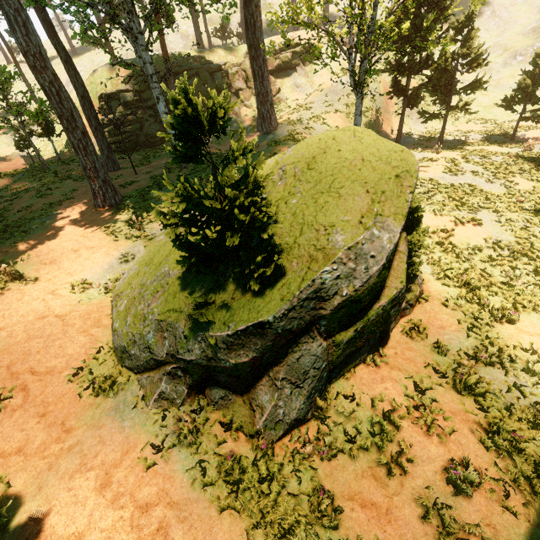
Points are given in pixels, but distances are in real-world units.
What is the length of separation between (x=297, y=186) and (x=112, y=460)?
7789mm

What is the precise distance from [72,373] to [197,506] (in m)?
5.49

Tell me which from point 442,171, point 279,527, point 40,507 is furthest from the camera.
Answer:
point 442,171

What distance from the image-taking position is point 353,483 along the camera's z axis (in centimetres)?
579

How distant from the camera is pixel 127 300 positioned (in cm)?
848

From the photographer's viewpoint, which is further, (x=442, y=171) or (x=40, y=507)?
(x=442, y=171)

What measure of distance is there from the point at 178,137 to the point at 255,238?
2.76 m

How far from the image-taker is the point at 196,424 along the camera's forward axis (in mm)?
6375

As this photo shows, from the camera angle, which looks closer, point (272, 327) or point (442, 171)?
point (272, 327)

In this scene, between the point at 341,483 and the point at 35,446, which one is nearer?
the point at 341,483

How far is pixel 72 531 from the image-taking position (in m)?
5.15

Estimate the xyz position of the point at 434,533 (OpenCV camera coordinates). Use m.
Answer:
(3.08, 4.92, 5.04)

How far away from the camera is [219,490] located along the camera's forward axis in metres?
5.52

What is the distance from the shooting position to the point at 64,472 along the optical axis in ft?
19.7

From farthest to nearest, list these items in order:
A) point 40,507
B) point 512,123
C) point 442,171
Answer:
point 512,123 → point 442,171 → point 40,507

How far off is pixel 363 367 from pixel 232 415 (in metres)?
3.60

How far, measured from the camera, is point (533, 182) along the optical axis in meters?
15.3

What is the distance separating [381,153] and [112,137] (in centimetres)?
3282

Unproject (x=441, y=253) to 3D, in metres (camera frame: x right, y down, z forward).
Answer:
(6.74, -0.65, 10.59)

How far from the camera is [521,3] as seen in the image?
46.3m

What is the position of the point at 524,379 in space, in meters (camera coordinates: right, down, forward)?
(6.35, 2.73, 6.74)

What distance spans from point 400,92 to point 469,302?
19.9 m

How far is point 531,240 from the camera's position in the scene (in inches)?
423
